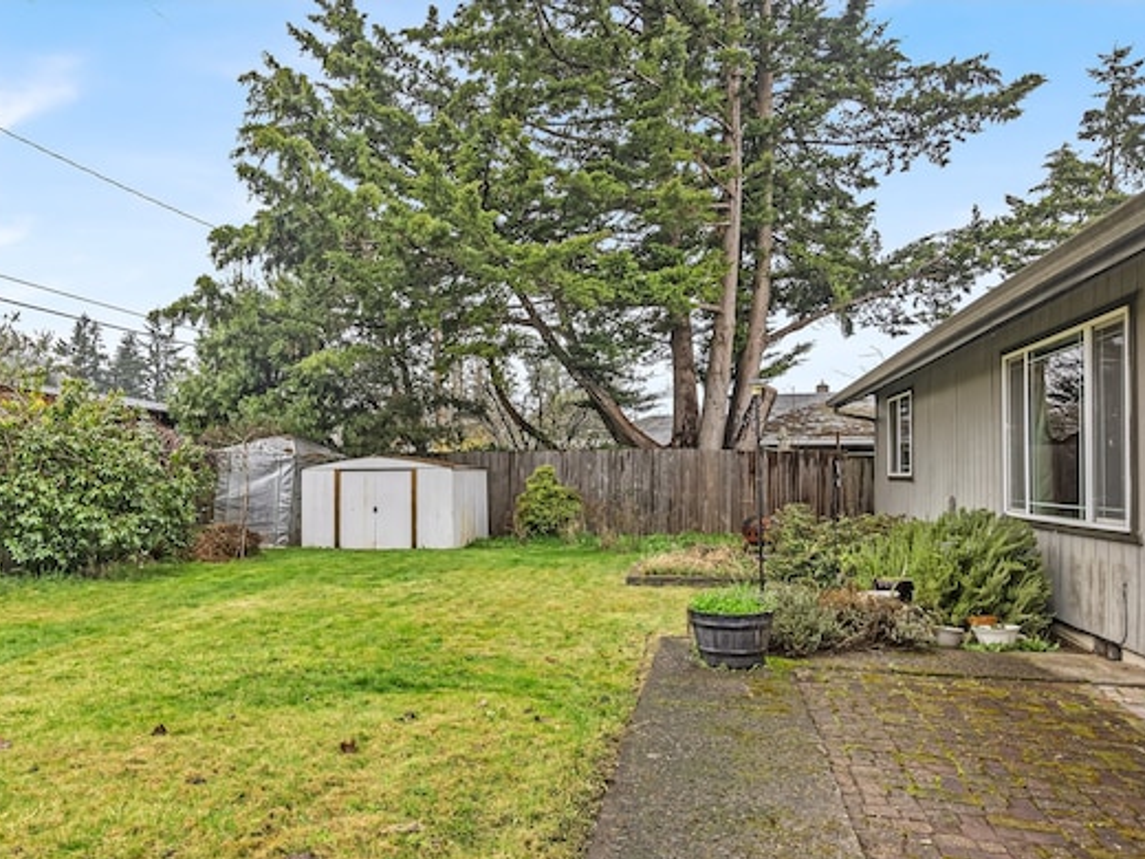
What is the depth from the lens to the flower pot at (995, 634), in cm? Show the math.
Edge pixels: (970, 631), (1019, 631)
True size parallel to the image plane ≈ 33.8 cm
Apparent size = 1019 - 970 = 49 px
Focal length ≈ 790 px
Distance = focal length × true size / apparent size = 790 × 33.8 / 49 = 544.9 cm
